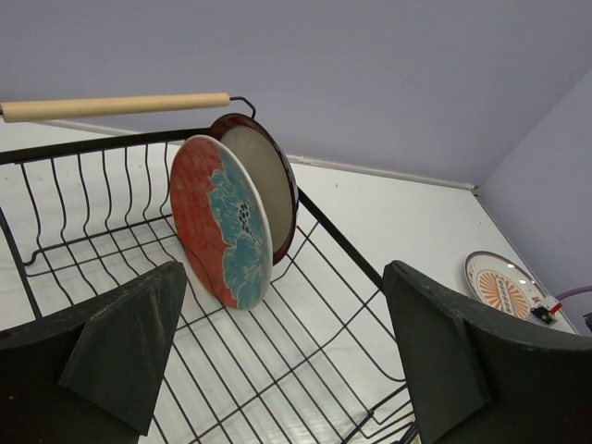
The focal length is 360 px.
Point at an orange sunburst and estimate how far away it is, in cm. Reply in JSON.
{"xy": [500, 291], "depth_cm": 71.6}
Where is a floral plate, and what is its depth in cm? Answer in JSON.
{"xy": [218, 213], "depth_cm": 43.8}
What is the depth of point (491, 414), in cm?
7.0
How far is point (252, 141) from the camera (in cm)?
42.7
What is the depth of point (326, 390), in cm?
45.3
